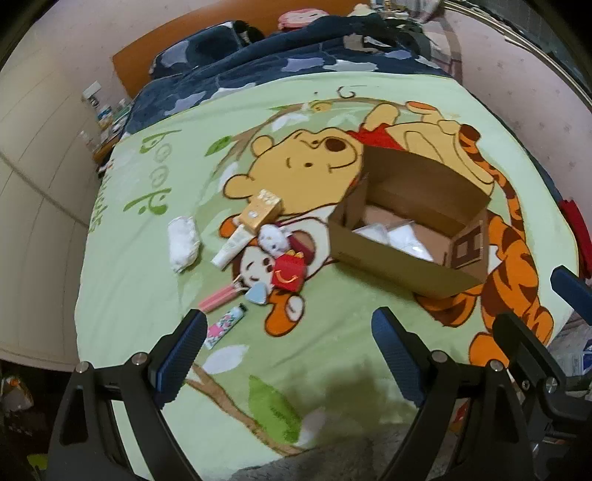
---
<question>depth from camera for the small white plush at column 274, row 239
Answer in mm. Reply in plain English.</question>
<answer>From the viewpoint of this photo, the small white plush at column 274, row 239 is 408mm away.</answer>
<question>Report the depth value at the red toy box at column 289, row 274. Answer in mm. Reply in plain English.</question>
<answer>As far as I can tell, the red toy box at column 289, row 274 is 385mm from the camera.</answer>
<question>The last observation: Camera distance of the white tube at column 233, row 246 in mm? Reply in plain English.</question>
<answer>In camera coordinates, the white tube at column 233, row 246 has a depth of 446mm.</answer>
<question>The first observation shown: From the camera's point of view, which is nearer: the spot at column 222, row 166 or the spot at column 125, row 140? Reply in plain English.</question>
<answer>Checking the spot at column 222, row 166 against the spot at column 125, row 140, the one with less depth is the spot at column 222, row 166.</answer>
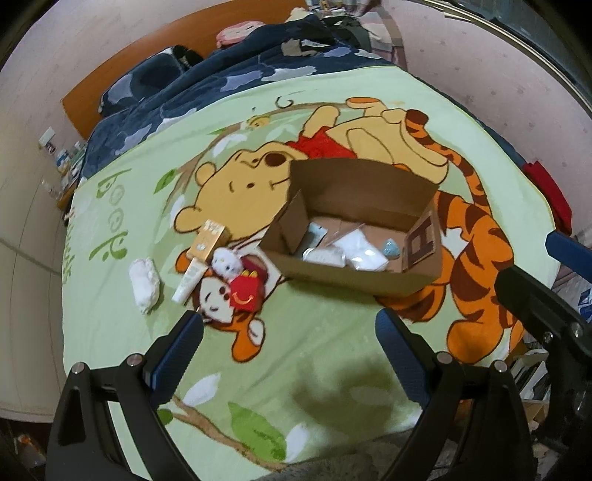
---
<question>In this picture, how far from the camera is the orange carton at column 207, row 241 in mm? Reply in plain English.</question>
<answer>The orange carton at column 207, row 241 is at a depth of 428mm.</answer>
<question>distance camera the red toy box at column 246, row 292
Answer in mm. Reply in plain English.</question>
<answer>The red toy box at column 246, row 292 has a depth from the camera of 380mm.</answer>
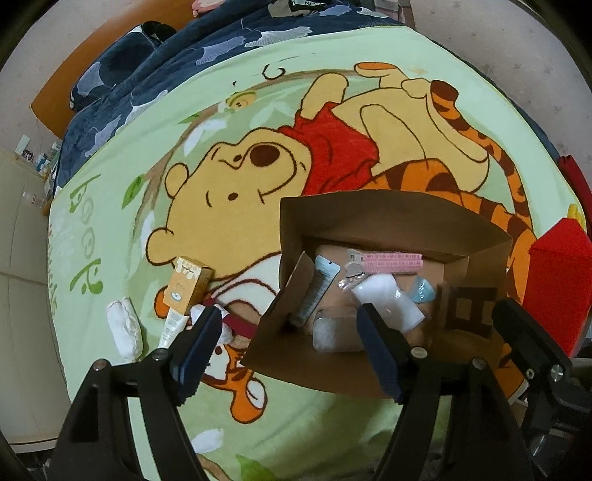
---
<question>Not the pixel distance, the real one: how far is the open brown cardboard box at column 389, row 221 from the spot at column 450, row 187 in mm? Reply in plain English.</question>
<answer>The vector from the open brown cardboard box at column 389, row 221 to the spot at column 450, row 187 has a length of 228mm.</answer>
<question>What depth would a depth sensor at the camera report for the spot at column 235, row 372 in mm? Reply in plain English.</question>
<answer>Looking through the camera, the spot at column 235, row 372 is about 311mm away.</answer>
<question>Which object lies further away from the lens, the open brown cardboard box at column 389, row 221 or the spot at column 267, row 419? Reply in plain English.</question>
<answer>Between the spot at column 267, row 419 and the open brown cardboard box at column 389, row 221, the one that lies farther from the camera is the spot at column 267, row 419.</answer>
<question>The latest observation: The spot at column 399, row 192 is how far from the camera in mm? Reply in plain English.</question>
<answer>The camera depth at the spot at column 399, row 192 is 165mm.</answer>
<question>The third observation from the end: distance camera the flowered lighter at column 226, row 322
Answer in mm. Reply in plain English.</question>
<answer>The range from the camera to the flowered lighter at column 226, row 322 is 394mm.</answer>
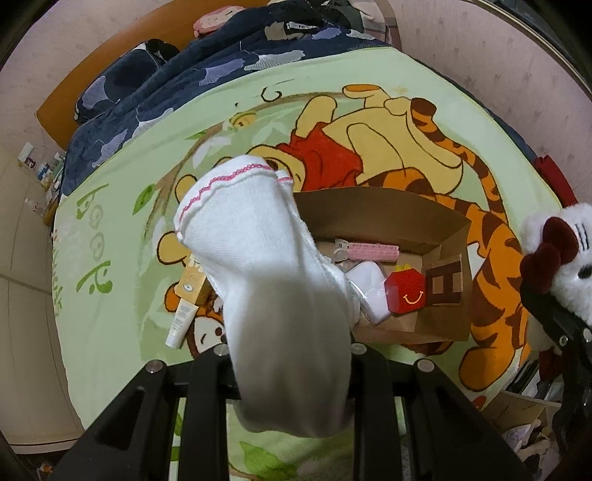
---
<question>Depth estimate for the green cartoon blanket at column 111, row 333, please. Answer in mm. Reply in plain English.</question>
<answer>Measured from the camera, the green cartoon blanket at column 111, row 333 is 389mm away.</answer>
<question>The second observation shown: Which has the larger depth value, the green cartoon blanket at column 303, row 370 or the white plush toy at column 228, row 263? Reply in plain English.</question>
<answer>Of the green cartoon blanket at column 303, row 370 and the white plush toy at column 228, row 263, the one farther from the camera is the white plush toy.</answer>
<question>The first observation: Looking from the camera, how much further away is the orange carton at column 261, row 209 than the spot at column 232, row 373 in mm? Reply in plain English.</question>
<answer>The orange carton at column 261, row 209 is farther from the camera than the spot at column 232, row 373 by 77mm.</answer>
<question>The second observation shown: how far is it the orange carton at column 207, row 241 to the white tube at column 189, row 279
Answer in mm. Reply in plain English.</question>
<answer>Going straight from the orange carton at column 207, row 241 to the white tube at column 189, row 279 covers 90mm.</answer>
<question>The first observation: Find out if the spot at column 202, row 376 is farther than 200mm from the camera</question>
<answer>Yes</answer>
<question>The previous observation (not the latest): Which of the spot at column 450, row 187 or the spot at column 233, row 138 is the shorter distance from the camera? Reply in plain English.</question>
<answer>Of the spot at column 233, row 138 and the spot at column 450, row 187, the one nearer the lens is the spot at column 450, row 187.</answer>
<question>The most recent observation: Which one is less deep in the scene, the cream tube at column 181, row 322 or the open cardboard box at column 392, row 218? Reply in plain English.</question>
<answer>Comparing the cream tube at column 181, row 322 and the open cardboard box at column 392, row 218, the smaller distance from the camera belongs to the open cardboard box.</answer>
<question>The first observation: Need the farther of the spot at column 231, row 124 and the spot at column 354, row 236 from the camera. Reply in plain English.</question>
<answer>Between the spot at column 231, row 124 and the spot at column 354, row 236, the object deeper in the scene is the spot at column 231, row 124.</answer>
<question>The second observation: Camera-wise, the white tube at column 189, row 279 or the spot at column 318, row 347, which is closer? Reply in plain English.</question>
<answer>Depth-wise, of the white tube at column 189, row 279 and the spot at column 318, row 347, the nearer is the spot at column 318, row 347.</answer>
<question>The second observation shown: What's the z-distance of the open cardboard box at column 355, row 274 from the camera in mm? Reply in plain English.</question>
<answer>The z-distance from the camera to the open cardboard box at column 355, row 274 is 280mm.</answer>
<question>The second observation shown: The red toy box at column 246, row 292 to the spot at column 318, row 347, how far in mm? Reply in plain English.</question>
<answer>The actual distance between the red toy box at column 246, row 292 and the spot at column 318, row 347 is close to 154mm.</answer>
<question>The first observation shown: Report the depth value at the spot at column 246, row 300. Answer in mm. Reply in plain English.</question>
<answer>The estimated depth of the spot at column 246, row 300 from the camera is 415mm.</answer>
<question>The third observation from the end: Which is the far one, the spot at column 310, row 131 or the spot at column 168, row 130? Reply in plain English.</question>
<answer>Between the spot at column 310, row 131 and the spot at column 168, row 130, the greater distance from the camera belongs to the spot at column 168, row 130.</answer>
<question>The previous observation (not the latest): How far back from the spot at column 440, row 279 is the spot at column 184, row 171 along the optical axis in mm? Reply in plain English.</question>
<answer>Relative to the camera, the spot at column 184, row 171 is deeper than the spot at column 440, row 279 by 128mm.</answer>
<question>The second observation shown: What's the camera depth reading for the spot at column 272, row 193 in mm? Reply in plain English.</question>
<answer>The camera is separated from the spot at column 272, row 193 by 494mm.</answer>
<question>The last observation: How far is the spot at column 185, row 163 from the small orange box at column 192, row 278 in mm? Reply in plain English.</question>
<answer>The spot at column 185, row 163 and the small orange box at column 192, row 278 sit about 315mm from each other.</answer>
